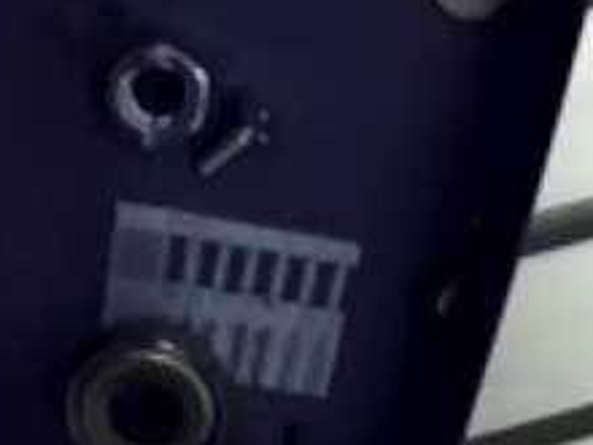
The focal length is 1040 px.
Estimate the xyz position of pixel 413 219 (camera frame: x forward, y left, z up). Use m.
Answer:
(0.210, -0.024, 0.001)

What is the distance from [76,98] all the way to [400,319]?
0.265 feet

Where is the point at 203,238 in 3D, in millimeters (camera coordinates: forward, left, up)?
(210, 19, -3)

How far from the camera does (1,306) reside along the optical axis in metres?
0.21

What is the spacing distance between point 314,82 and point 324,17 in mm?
13

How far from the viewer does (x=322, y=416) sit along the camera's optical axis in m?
0.22

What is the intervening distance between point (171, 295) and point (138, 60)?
52 millimetres

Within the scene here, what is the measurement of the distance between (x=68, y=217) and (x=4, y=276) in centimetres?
2.0

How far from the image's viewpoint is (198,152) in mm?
202

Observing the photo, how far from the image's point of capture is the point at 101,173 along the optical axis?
0.20 metres

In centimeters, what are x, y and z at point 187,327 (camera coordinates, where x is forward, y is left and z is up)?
(21.6, 2.3, -2.2)

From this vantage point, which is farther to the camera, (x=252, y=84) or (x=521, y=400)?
(x=521, y=400)

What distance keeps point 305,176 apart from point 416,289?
33 millimetres

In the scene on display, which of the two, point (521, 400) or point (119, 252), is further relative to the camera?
point (521, 400)

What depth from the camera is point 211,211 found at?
20.8cm

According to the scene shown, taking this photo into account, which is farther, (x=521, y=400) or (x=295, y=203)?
(x=521, y=400)

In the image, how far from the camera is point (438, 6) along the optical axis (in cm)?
19.6

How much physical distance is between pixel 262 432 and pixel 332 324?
0.03 meters

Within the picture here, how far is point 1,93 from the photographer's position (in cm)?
19.9

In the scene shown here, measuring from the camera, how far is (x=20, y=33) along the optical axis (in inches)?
7.70

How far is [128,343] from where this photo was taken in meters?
0.21
